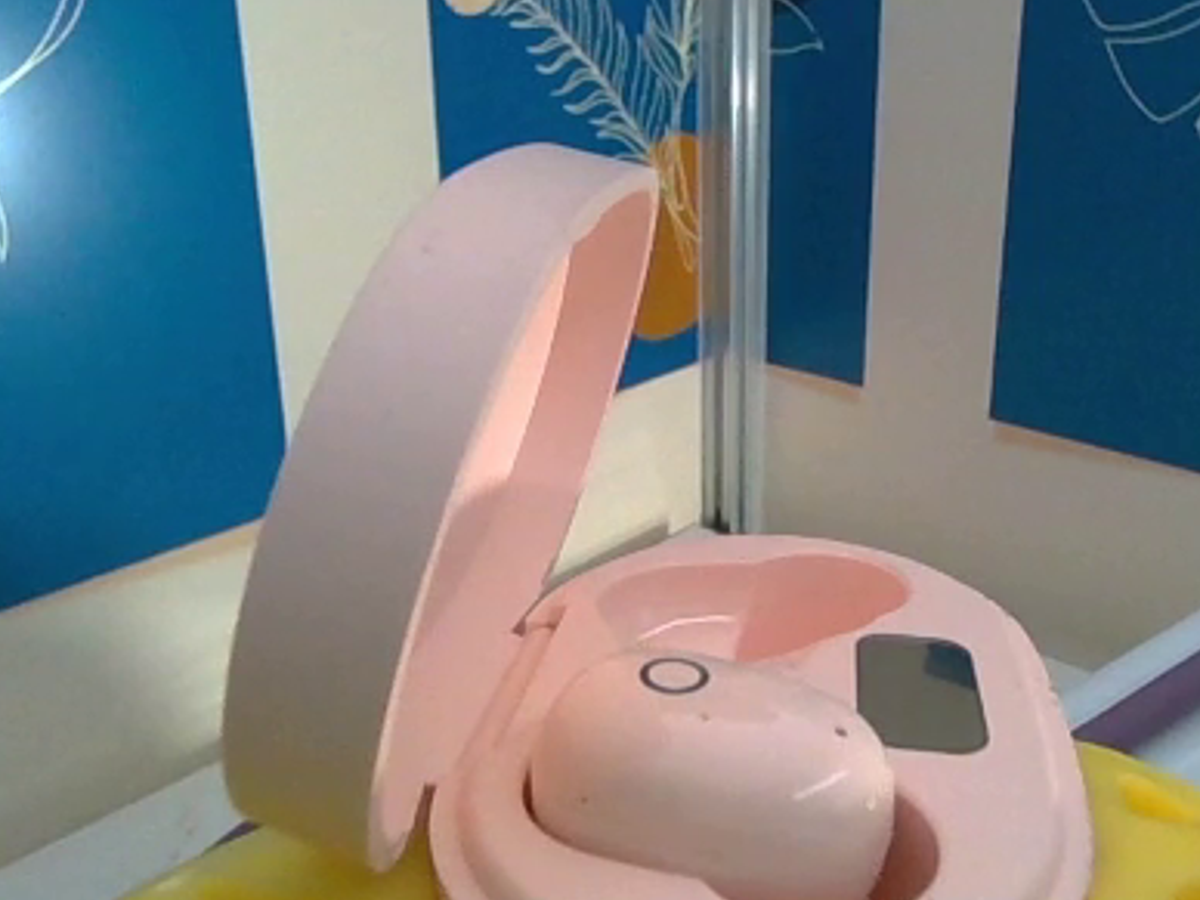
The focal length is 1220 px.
Query: Which way would a fan aimed from the seated earbud located at (731, 777) at the lid push the air, left or right as seen by the camera?
Result: left
Query: Suppose a bug flipped the camera feed horizontally. Would the seated earbud located at (731, 777) then show up to the left or right of the lid?
Result: left
